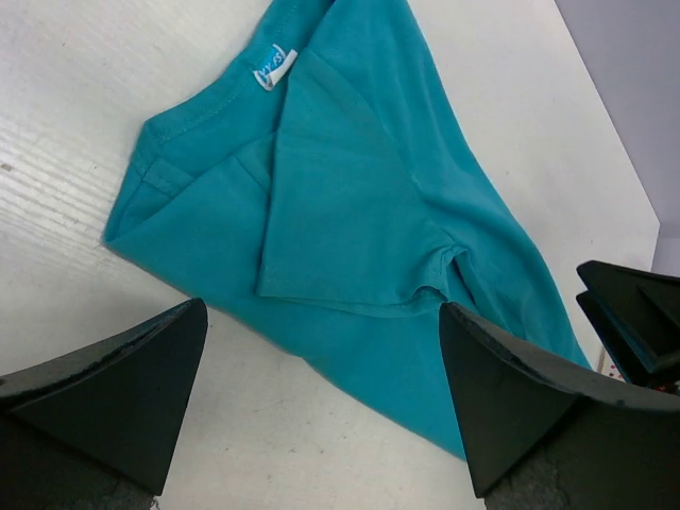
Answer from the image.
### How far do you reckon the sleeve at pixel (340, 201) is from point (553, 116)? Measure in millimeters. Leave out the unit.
339

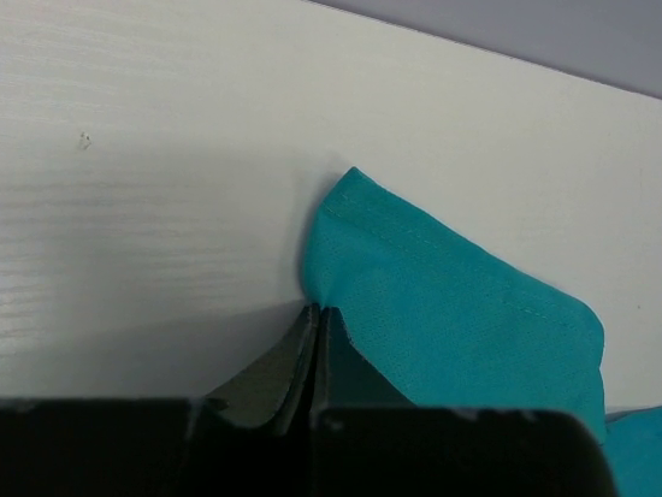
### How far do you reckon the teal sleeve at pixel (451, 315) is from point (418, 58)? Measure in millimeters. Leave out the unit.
97

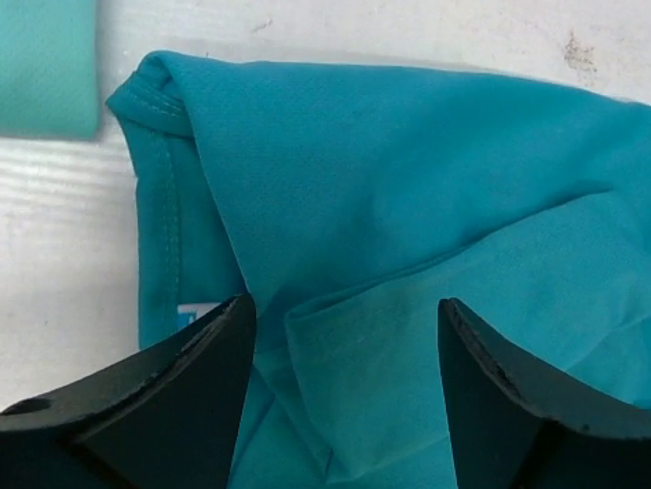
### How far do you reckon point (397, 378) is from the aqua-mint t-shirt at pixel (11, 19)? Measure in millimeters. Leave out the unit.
149

